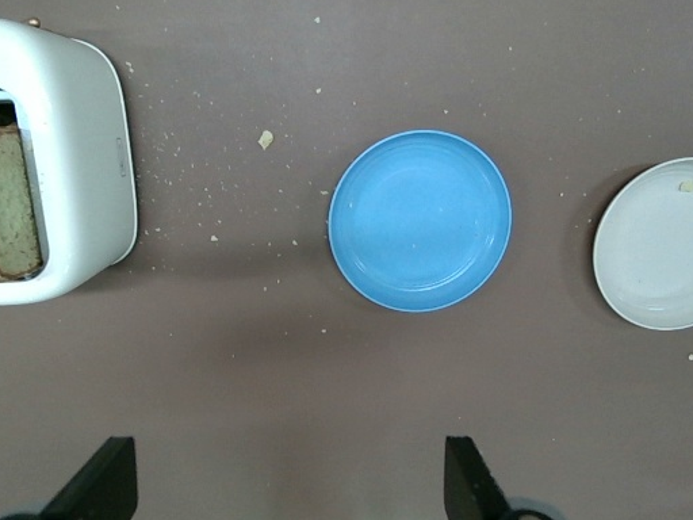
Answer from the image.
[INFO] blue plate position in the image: 420,221
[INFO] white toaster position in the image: 77,122
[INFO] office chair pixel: office chair not found
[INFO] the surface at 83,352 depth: 60cm
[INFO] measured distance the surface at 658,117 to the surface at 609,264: 17cm
